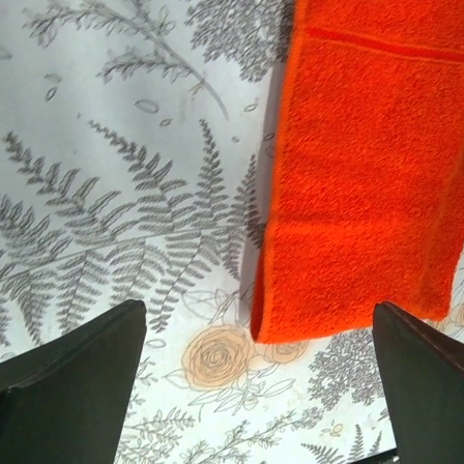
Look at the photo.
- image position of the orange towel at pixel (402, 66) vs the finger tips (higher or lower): higher
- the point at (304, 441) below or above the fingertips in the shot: below
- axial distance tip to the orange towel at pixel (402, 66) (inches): 4.3
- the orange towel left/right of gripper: right
